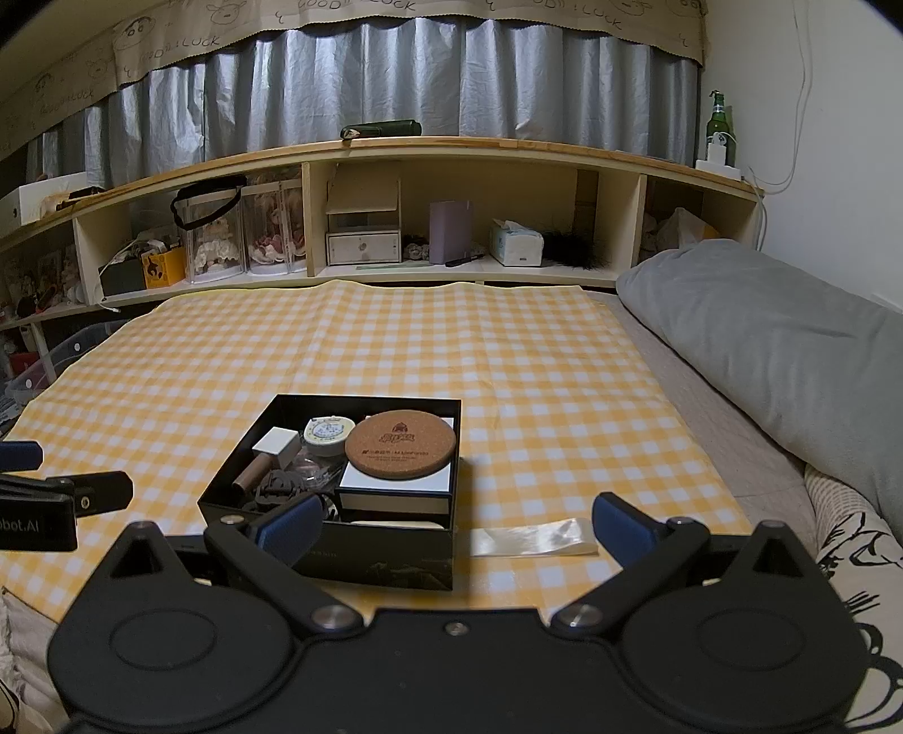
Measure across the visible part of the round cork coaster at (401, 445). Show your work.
Real span ≈ 9.7 cm
Edges: (345, 444), (455, 444)
Span in pixels = 455 - 345 = 110 px
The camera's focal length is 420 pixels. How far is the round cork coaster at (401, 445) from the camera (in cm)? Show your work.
Distance from the camera = focal length × real span / span in pixels = 420 × 9.7 / 110 = 37.0 cm
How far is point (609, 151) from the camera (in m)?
0.724
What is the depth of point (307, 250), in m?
0.797
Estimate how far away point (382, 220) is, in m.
0.910
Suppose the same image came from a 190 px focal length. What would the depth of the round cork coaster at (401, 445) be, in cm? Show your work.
Distance from the camera = focal length × real span / span in pixels = 190 × 9.7 / 110 = 16.8 cm
